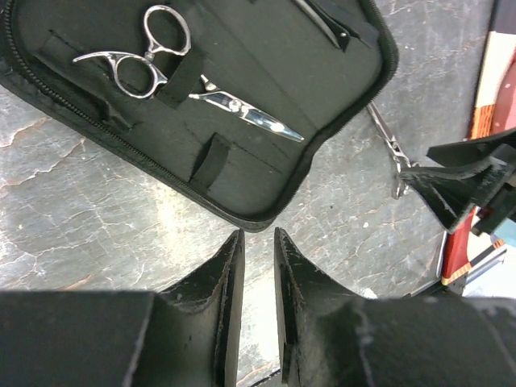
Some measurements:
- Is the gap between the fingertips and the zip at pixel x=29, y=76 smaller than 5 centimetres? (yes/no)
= no
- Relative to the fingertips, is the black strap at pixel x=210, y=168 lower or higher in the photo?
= higher
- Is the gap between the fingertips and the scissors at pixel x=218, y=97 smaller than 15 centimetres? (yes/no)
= yes
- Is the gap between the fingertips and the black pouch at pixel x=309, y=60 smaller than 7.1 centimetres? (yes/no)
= no
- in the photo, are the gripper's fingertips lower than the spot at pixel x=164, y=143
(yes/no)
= yes
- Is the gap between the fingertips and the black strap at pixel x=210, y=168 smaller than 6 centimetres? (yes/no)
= no
